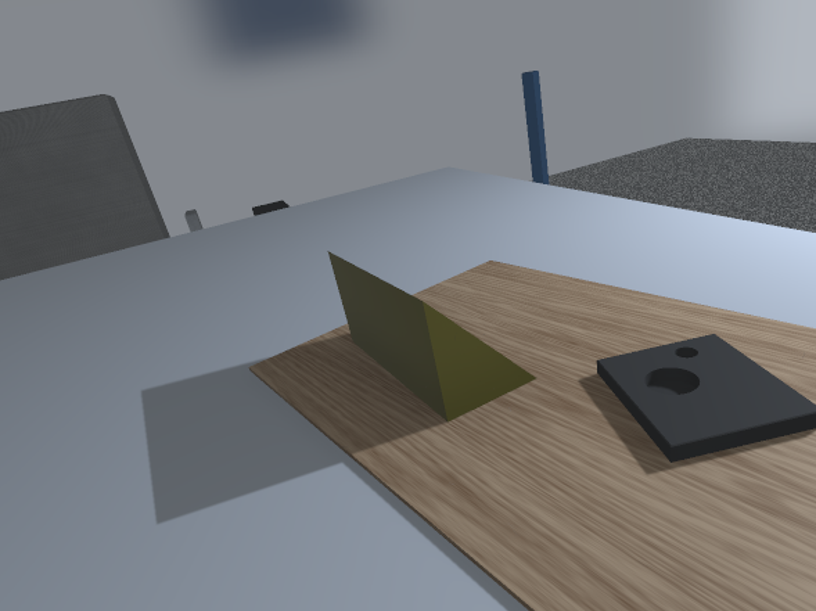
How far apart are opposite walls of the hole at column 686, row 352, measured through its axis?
11mm
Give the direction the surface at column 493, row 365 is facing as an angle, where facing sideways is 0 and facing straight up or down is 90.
0 deg
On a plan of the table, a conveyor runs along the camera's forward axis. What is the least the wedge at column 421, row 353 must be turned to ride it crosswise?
63 deg
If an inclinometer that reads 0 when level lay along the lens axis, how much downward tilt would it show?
22 deg
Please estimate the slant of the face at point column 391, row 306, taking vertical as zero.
0 deg
